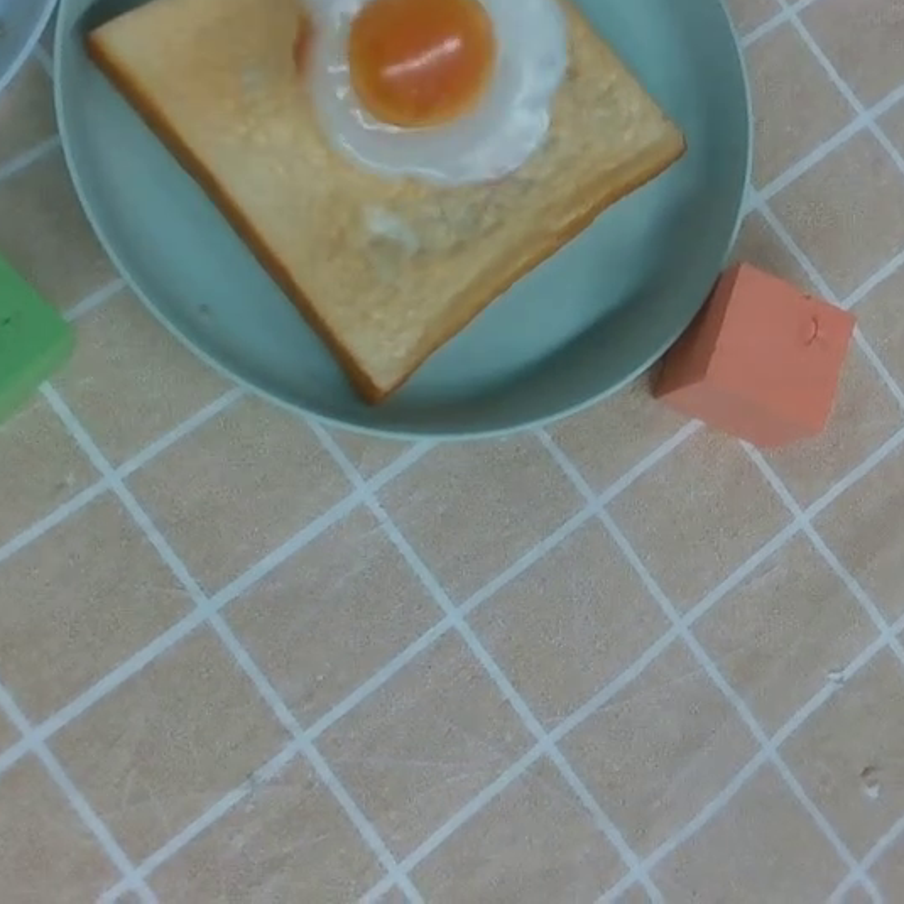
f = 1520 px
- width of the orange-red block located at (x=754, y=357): 4 centimeters
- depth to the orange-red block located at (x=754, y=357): 39 centimeters
